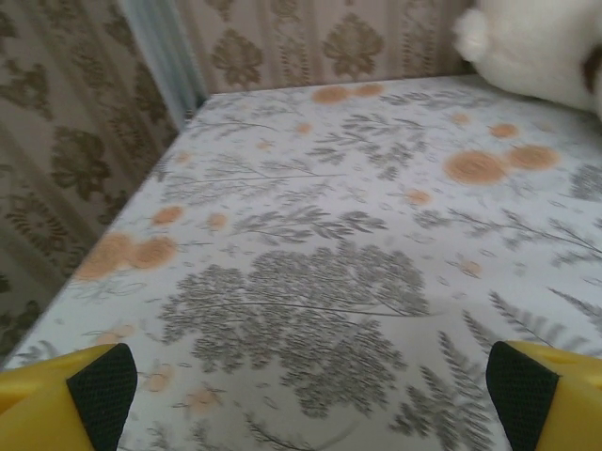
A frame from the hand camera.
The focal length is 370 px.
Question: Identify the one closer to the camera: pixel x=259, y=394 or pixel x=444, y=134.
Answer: pixel x=259, y=394

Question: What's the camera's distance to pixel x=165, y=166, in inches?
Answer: 13.5 inches

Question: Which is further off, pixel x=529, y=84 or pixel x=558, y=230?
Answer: pixel x=529, y=84

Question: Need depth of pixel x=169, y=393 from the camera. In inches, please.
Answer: 7.3 inches

